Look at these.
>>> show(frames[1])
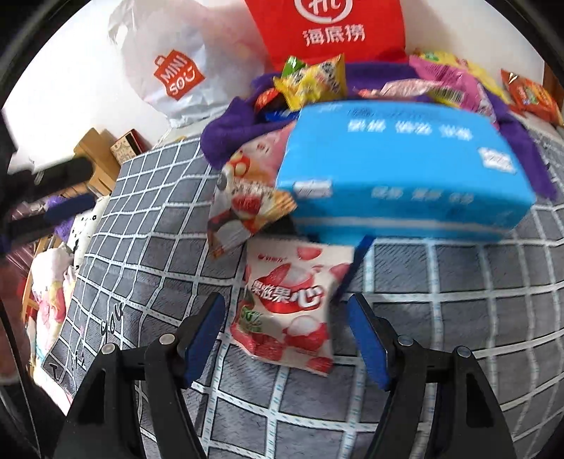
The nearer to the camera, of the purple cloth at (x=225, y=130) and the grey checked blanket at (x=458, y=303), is the grey checked blanket.
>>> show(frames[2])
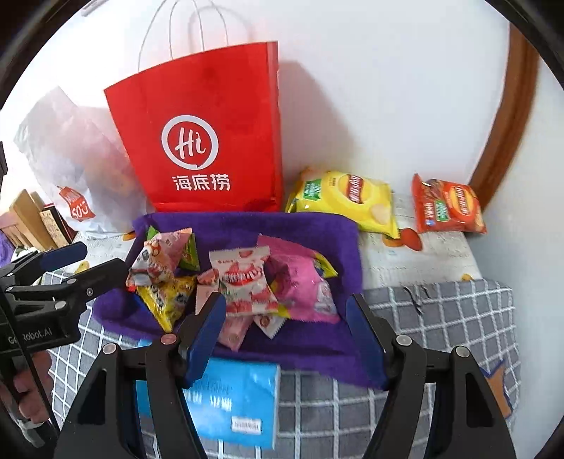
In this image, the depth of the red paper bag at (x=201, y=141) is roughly 242 mm.
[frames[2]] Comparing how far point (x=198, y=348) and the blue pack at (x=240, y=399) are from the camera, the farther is the blue pack at (x=240, y=399).
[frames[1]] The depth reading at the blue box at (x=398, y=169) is 90 mm.
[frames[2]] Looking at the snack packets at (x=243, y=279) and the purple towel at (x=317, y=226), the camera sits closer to the snack packets.
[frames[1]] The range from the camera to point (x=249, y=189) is 112 mm.
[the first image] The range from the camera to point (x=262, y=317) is 113 mm.
